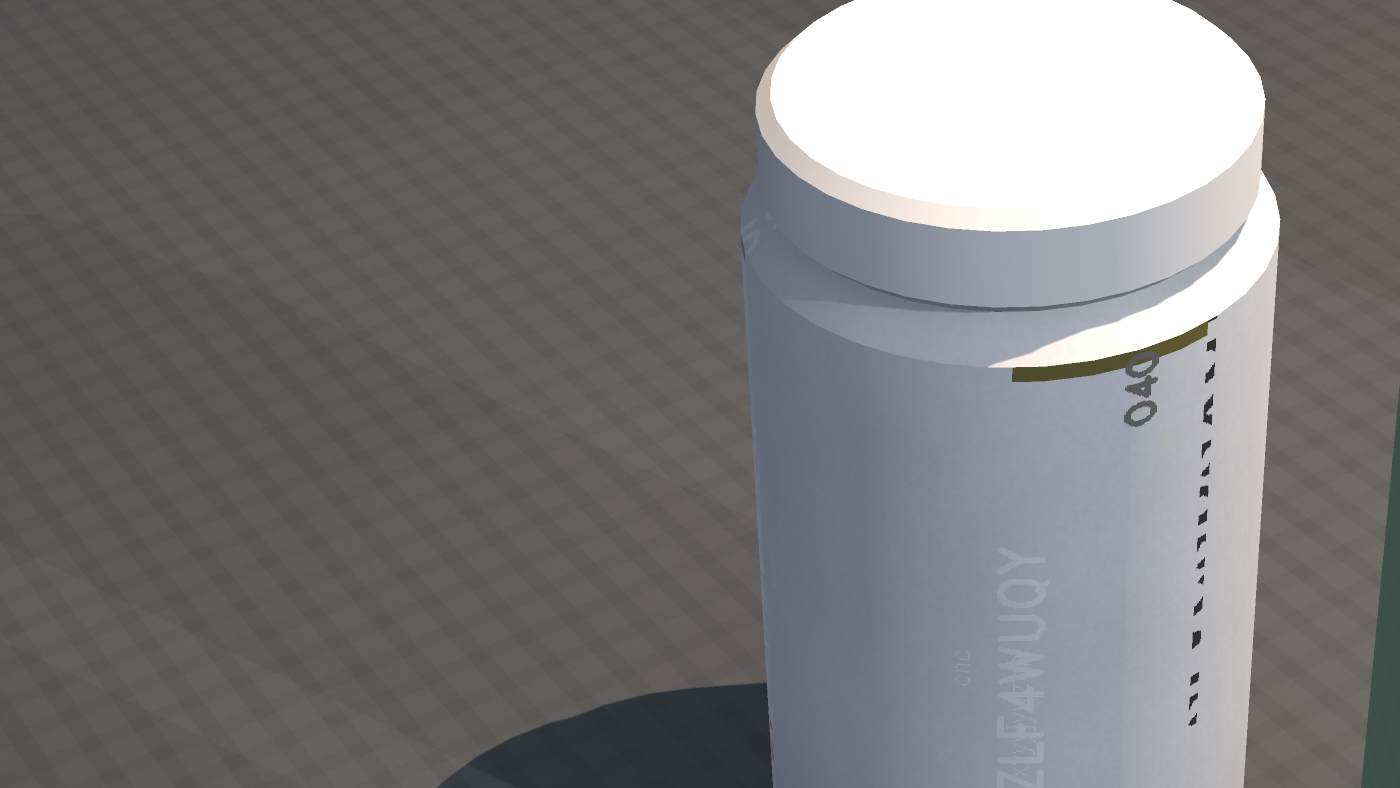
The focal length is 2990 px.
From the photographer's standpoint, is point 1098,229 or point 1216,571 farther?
point 1216,571

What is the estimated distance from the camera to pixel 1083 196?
1.183 ft

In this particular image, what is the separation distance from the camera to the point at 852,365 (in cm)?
37.6

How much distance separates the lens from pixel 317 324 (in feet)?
1.907

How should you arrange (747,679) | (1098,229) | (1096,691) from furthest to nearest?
(747,679) → (1096,691) → (1098,229)

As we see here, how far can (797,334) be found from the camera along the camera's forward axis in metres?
0.382

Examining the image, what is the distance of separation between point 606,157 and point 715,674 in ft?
0.550

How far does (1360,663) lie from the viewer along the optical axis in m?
0.483

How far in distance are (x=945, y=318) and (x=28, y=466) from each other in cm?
23.7

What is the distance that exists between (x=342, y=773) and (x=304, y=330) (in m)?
0.128

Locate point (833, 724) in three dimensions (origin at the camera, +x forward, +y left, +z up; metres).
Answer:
(0.416, -0.019, -0.046)

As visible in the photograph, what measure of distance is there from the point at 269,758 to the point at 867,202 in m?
0.167

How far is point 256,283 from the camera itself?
1.950 ft

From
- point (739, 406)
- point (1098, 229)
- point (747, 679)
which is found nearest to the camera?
point (1098, 229)

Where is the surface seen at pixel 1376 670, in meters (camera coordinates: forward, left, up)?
(0.299, -0.068, -0.028)

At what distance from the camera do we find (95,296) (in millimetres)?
594

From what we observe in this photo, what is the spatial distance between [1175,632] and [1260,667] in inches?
3.52

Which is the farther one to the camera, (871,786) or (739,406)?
(739,406)

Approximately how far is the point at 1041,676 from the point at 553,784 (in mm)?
104

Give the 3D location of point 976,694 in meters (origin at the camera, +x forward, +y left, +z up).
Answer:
(0.399, -0.037, -0.040)

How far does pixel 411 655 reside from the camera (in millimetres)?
499

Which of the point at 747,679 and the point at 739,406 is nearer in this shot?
the point at 747,679

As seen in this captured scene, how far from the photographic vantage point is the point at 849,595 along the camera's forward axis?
39.9 cm
